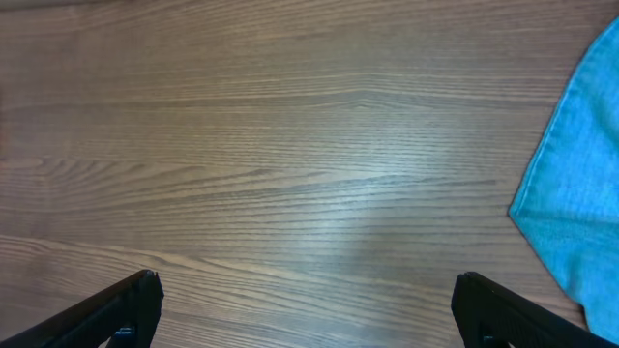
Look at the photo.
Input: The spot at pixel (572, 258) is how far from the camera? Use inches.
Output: Close to 11.9 inches.
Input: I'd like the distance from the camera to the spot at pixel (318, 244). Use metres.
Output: Estimated at 0.375 metres.
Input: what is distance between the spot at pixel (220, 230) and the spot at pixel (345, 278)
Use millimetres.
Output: It's about 170 millimetres.
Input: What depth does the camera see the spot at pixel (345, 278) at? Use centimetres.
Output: Approximately 36.4 centimetres.
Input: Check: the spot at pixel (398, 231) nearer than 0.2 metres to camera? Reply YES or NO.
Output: NO
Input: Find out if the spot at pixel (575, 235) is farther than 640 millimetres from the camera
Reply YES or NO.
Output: NO
